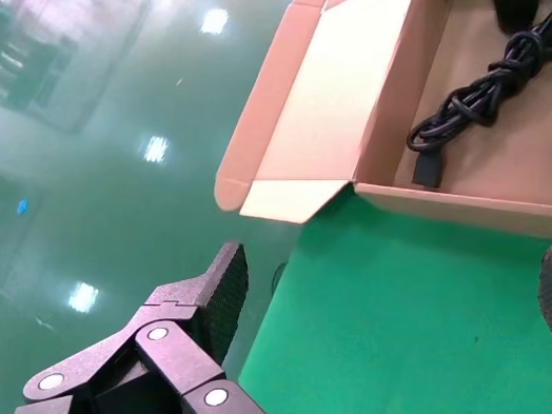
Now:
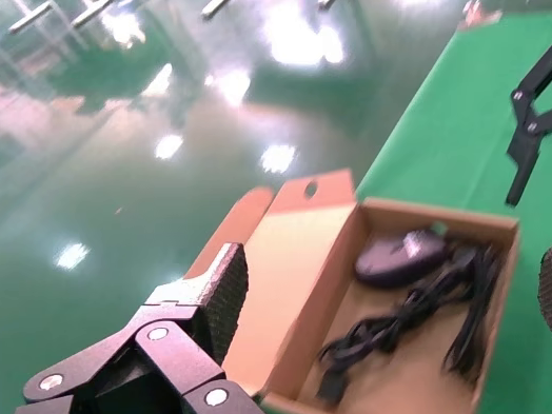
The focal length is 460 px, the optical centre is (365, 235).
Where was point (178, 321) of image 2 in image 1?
on the gripper
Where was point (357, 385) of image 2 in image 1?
[456, 165]
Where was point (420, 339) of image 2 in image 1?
[527, 104]
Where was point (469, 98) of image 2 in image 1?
out of view
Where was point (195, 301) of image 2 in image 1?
on the gripper
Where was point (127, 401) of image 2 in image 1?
on the gripper
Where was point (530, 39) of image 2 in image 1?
out of view
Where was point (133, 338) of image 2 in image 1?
on the gripper
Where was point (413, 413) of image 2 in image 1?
[526, 185]
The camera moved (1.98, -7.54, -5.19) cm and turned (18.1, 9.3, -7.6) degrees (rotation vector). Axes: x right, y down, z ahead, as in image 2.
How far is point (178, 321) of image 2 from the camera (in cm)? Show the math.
Same point in image 1: it moves with the camera, so can't triangulate
Depth ≈ 11.4 cm
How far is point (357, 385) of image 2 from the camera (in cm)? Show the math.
Same point in image 1: (456, 165)
Lens distortion: small
With the camera's turn undone = (456, 165) rotated by (-18.1, -9.3, 7.6) degrees = (379, 319)
Shift in y = 319 - 385 = -66 px
Pixels from centre = 319 - 235 = 84 px
Depth = (focal length × move down - pixels from centre × move ahead) / shift = (460 × (-7.54) - 84 × (-5.19)) / (-66) = (-3468.4 - (-435.96)) / (-66) = -3032.44 / (-66) = 45.9 cm
